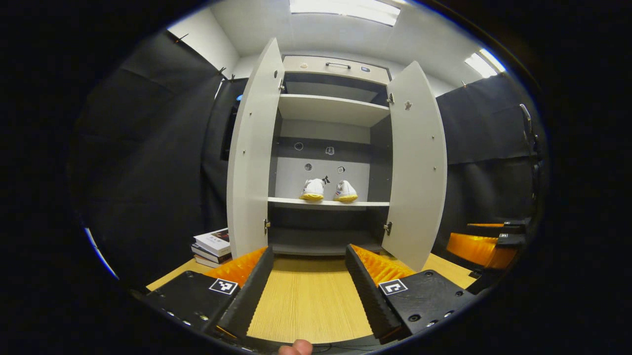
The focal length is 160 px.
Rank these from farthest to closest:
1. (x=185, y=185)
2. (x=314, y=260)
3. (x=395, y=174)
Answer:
(x=185, y=185), (x=314, y=260), (x=395, y=174)

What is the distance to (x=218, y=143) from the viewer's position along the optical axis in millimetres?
861

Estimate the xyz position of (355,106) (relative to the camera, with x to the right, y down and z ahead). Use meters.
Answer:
(0.173, -0.355, 0.595)

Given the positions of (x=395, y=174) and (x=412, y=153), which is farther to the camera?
(x=395, y=174)

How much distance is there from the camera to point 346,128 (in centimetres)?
81.0

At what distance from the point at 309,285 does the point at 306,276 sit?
2.12 inches

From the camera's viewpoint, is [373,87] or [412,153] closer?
[412,153]

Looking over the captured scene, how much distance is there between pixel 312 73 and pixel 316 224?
82.3cm

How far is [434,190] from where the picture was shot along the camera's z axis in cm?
32.6

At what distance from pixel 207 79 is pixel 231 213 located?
1151 millimetres

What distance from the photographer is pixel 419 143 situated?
1.288 ft

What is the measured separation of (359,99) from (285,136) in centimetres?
48.6

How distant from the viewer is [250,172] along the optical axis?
1.152 feet

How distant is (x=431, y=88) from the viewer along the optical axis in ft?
1.007

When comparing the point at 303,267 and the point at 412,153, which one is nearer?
the point at 412,153

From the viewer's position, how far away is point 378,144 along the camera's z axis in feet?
2.300

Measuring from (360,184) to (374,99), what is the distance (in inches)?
21.45

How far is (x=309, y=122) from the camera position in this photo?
803mm

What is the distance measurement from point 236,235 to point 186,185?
29.75 inches

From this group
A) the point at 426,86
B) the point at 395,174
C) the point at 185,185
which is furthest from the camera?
the point at 185,185

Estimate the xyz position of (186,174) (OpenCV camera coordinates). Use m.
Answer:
(-0.763, -0.032, 0.708)

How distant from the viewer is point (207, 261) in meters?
0.455

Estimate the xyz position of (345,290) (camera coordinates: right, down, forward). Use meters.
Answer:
(0.100, 0.414, 0.389)
